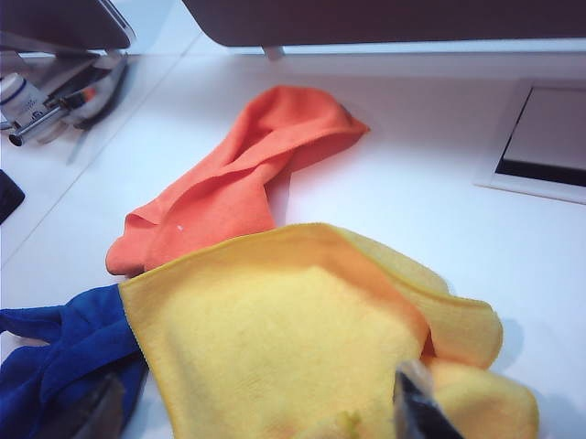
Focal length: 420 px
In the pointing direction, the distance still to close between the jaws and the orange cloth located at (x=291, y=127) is 319 millimeters.
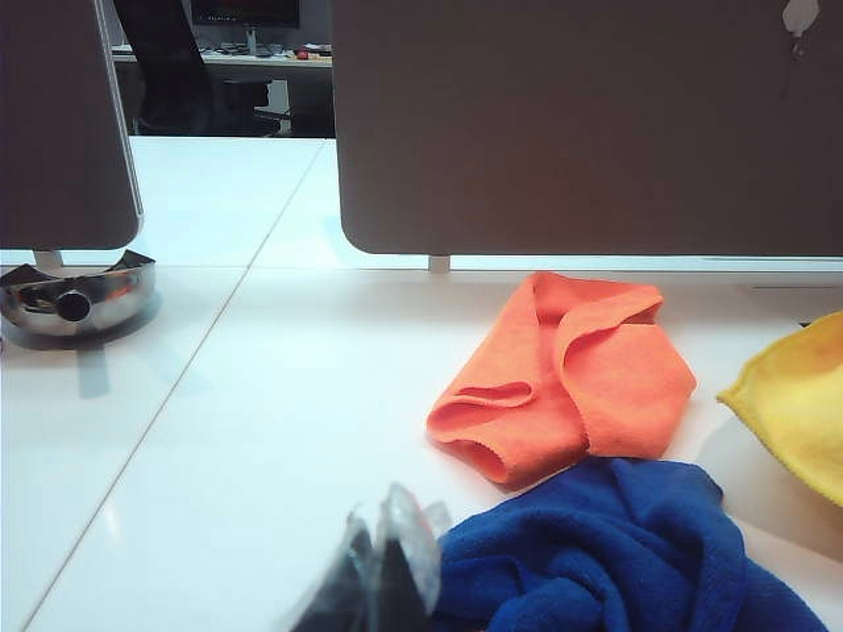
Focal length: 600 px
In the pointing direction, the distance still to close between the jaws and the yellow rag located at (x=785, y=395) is 221 millimeters.
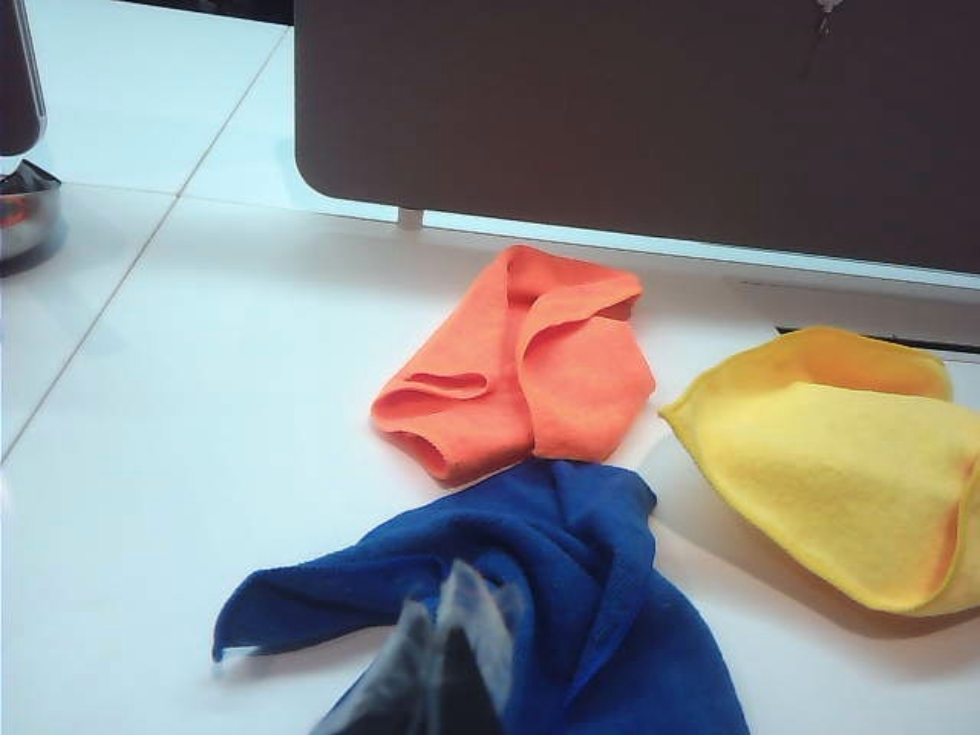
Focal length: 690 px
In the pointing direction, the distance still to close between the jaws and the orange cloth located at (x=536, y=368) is 331 millimeters.
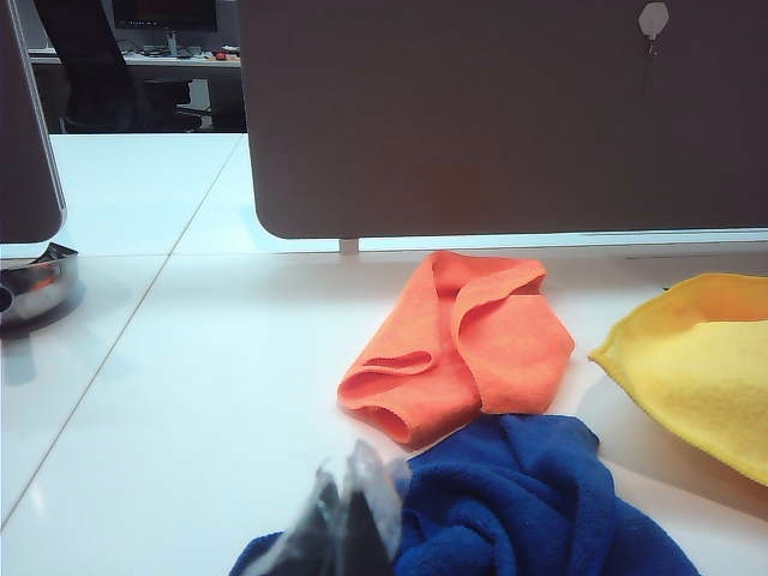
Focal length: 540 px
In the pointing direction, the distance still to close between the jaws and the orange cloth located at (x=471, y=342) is 279 millimeters.
